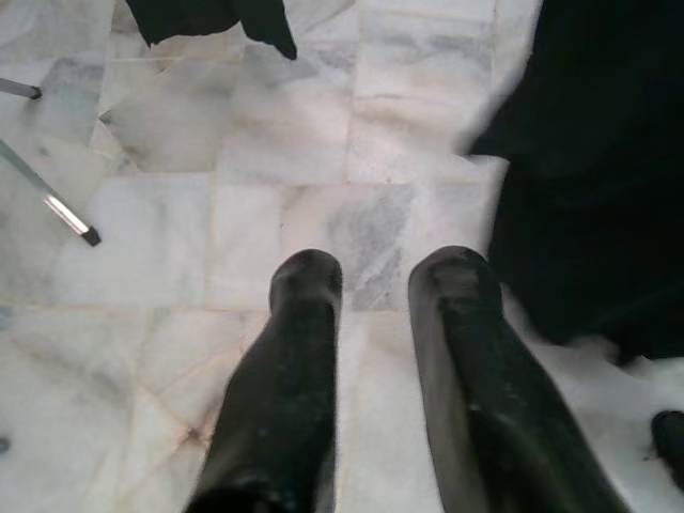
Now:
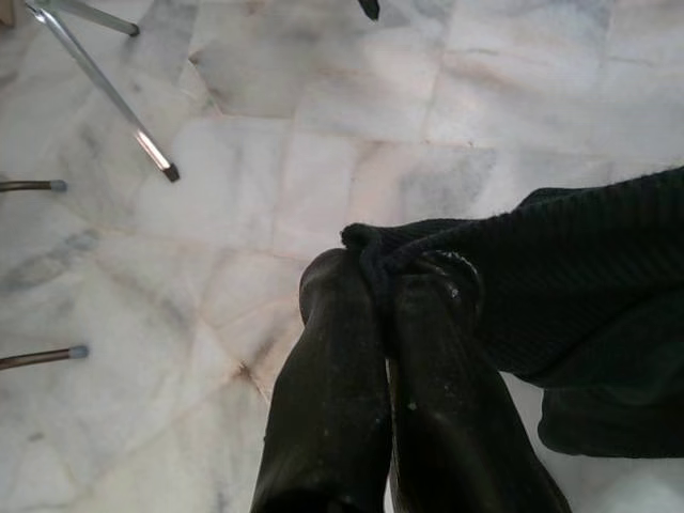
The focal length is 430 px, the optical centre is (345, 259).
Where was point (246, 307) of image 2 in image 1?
[187, 366]
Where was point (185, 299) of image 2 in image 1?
[119, 368]
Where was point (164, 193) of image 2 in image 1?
[84, 259]
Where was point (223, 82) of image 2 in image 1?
[139, 140]
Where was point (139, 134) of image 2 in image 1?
[50, 199]
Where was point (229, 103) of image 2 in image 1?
[147, 160]
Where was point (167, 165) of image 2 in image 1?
[85, 228]
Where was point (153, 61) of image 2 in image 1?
[59, 123]
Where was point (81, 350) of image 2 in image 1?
[2, 443]
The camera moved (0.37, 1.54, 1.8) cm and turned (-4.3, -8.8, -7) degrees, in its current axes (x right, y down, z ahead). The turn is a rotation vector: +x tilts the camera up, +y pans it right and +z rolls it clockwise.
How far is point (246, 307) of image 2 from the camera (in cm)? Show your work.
Match in image 1: (187, 366)
Lens distortion: small
Corrected for the turn = (187, 366) rotated by (4.3, 8.8, 7) degrees = (251, 314)
Parallax in y = 314 - 307 = 7 px, too small to triangulate
Depth ~ 78.1 cm
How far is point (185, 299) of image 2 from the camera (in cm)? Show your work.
Match in image 1: (119, 368)
Lens distortion: small
Corrected for the turn = (119, 368) rotated by (4.3, 8.8, 7) degrees = (191, 306)
Parallax in y = 306 - 299 = 7 px, too small to triangulate
Depth ~ 81.7 cm
